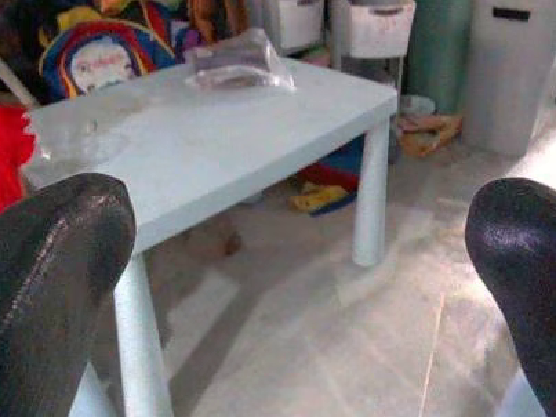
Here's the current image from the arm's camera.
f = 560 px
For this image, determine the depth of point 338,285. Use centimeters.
128.5 cm
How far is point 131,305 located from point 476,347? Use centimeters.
69.4 cm
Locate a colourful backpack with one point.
98,58
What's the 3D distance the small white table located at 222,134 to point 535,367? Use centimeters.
90.4 cm
